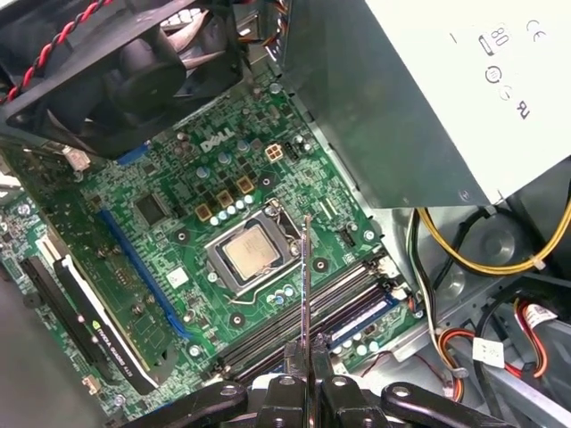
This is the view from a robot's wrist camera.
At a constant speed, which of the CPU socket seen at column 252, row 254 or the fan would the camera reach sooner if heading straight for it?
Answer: The fan
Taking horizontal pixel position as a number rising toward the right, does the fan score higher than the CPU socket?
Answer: No
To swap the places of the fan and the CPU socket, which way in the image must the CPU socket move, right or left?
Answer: Left
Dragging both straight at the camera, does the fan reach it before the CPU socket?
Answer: Yes
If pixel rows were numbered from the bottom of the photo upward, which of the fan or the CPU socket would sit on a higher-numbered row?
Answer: The fan
